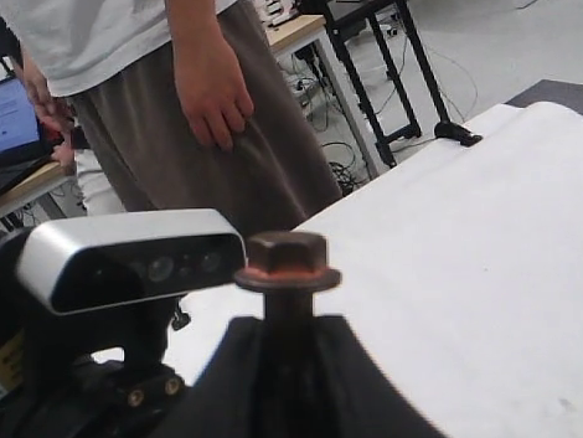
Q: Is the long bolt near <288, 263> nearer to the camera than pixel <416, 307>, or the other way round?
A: Pretty sure it's the long bolt near <288, 263>.
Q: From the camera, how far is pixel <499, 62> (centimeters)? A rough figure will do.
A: Depth: 279 cm.
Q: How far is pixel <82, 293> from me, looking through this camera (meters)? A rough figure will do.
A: Its depth is about 0.19 m.
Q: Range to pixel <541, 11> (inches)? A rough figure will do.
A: 122 in, roughly.
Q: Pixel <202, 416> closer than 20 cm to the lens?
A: Yes
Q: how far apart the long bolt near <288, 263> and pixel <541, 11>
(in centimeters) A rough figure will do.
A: Looks like 342 cm.
